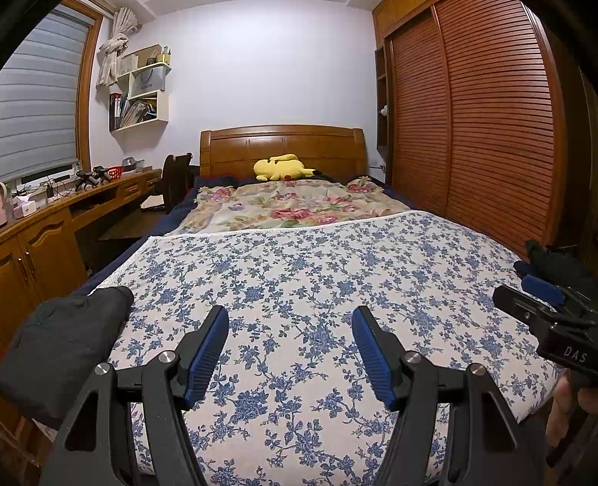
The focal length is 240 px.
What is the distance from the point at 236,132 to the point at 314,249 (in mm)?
1470

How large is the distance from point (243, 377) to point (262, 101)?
198.0cm

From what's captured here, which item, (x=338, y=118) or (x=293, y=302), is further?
(x=338, y=118)

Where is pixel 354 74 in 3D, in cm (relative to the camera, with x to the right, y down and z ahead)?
(50.0, -149.2, 168.8)

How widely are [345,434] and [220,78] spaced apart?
2.223m

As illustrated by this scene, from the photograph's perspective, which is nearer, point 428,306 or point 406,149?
point 428,306

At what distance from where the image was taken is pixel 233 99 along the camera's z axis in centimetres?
166.3

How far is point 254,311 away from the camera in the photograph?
0.451 metres

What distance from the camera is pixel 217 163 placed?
1750mm

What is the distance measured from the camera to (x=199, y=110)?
1.645 m

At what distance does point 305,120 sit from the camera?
1.823 metres

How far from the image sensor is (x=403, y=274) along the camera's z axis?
1.898ft

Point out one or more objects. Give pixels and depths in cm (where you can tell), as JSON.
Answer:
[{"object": "yellow plush toy", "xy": [284, 167], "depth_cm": 170.3}, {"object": "slatted wardrobe", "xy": [469, 120], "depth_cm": 81.4}, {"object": "flowered quilt", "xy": [291, 204], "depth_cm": 128.6}, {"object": "blue-flowered cover", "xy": [315, 284], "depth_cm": 55.2}, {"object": "folded dark grey garment", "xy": [60, 340]}]

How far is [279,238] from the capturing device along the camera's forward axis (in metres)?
0.823

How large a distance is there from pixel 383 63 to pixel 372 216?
157.1 cm

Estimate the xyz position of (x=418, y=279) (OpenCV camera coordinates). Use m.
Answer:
(0.311, 0.091, 0.556)

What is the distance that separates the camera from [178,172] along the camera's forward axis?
4.197 ft

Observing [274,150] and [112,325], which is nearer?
[112,325]
